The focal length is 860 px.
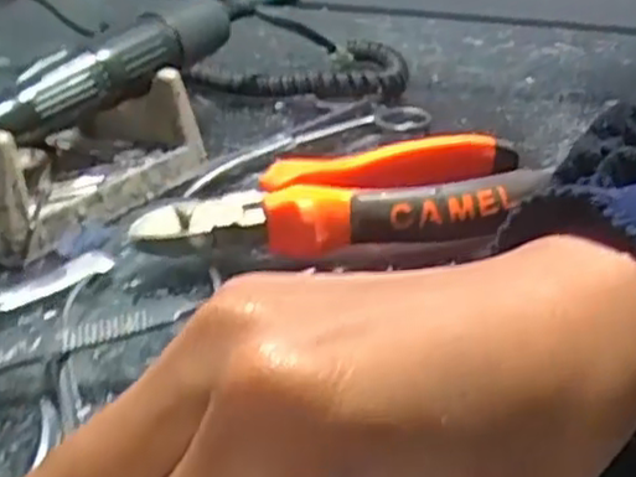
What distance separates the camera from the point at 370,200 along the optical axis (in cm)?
29.8

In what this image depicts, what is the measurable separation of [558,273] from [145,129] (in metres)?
0.226

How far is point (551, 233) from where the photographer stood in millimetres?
196

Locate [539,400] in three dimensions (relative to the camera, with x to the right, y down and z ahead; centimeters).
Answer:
(3.9, 2.8, 15.1)

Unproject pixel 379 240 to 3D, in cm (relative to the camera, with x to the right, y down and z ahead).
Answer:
(2.2, 0.1, 30.1)

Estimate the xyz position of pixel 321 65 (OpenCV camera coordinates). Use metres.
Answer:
(0.002, -0.098, 0.483)

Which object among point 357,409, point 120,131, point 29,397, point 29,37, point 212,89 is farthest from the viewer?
point 29,37

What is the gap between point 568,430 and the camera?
0.155m

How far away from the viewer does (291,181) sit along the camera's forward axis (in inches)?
11.93

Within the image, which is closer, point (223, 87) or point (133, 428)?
point (133, 428)

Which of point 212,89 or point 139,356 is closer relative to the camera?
point 139,356

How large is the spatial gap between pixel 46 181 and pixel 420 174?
0.141m

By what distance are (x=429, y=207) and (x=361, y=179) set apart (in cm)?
3.4

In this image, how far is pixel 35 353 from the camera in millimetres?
241

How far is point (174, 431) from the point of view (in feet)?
0.468

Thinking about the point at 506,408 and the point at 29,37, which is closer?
the point at 506,408

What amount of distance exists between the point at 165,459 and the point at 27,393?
11.7cm

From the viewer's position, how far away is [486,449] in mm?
146

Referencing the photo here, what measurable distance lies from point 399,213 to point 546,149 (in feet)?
0.414

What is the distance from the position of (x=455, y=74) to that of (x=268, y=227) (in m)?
0.239

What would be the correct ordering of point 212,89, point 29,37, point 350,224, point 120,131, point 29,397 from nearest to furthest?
point 29,397 → point 350,224 → point 120,131 → point 212,89 → point 29,37

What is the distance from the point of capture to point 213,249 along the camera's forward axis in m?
0.294

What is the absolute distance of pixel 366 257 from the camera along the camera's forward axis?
1.002 feet
